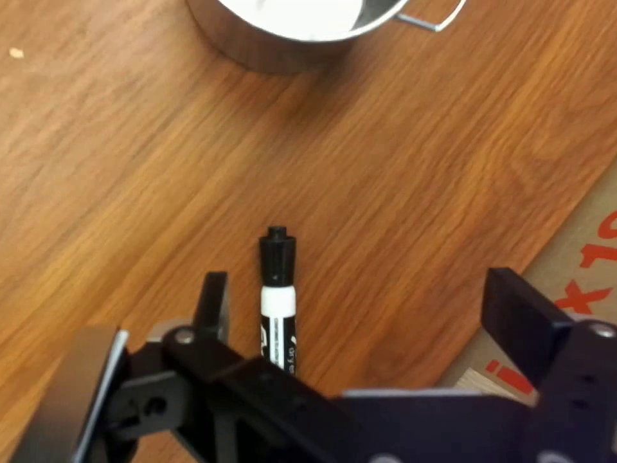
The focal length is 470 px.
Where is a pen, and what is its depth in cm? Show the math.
Position in the image: (277, 245)
Edges: (260, 300), (295, 300)
Span in the image = 295 - 260 = 35 px
Actual span ≈ 1.7 cm
Depth = focal length · actual span / span in the image = 470 · 1.7 / 35 = 22.8 cm
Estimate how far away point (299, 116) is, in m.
0.23
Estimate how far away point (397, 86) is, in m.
0.24
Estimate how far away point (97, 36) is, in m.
0.21
